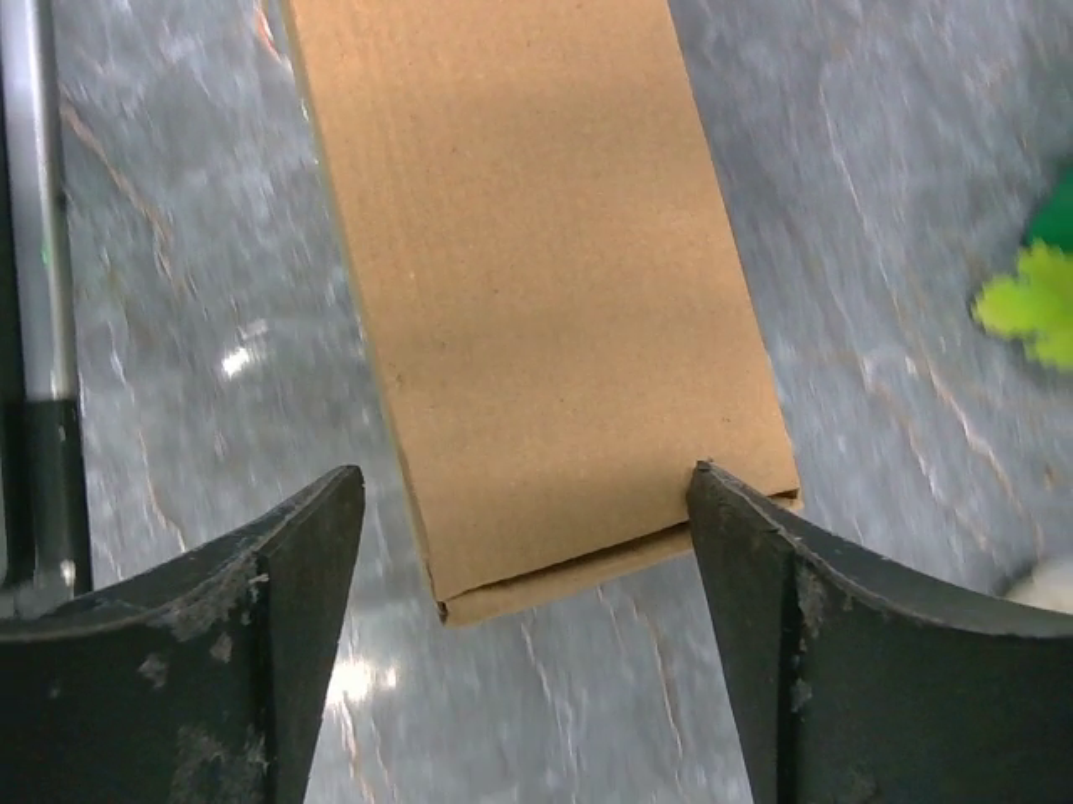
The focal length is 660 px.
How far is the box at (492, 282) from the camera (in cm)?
15.8
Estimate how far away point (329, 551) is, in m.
0.124
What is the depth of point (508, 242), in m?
0.147
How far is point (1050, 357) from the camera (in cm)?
20.6
